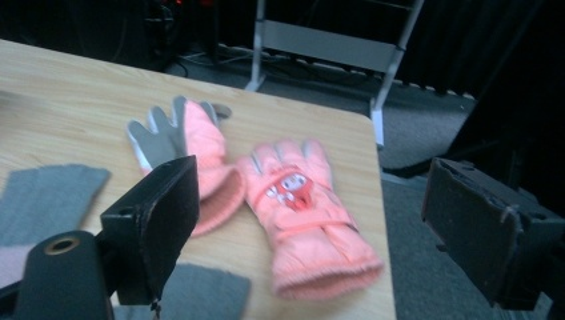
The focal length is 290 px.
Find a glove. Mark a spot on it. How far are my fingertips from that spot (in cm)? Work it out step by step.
Where the fingertips would meet: at (304, 176), depth ≈ 11.2 cm
Glove: at (327, 263), depth ≈ 21.9 cm
Ahead = object depth - fingertip depth = 21.9 - 11.2 = 10.7 cm
Right of the fingertips ≈ 2.5 cm
Down from the fingertips ≈ 7.2 cm
Total distance = sqrt(ahead^2 + right^2 + down^2) = sqrt(10.7^2 + 2.5^2 + 7.2^2) = 13.1 cm
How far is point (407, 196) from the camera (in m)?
1.20
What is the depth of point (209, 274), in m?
0.24
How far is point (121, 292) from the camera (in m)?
0.07
